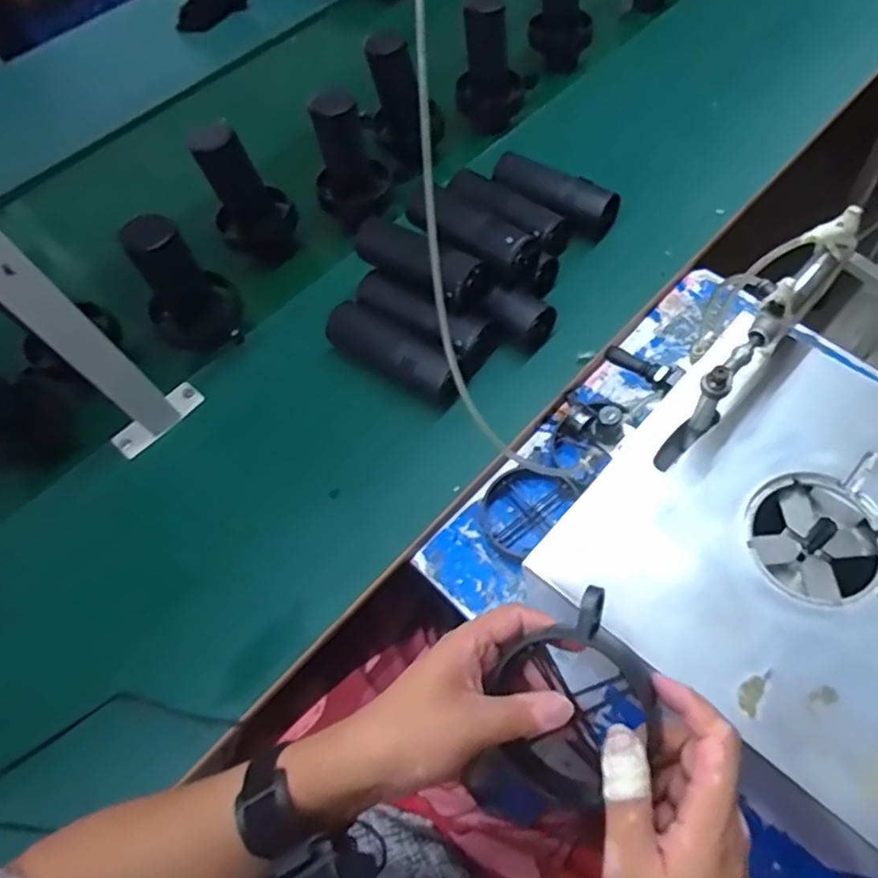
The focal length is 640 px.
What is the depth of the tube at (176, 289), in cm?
68.8
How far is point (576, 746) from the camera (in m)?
0.373
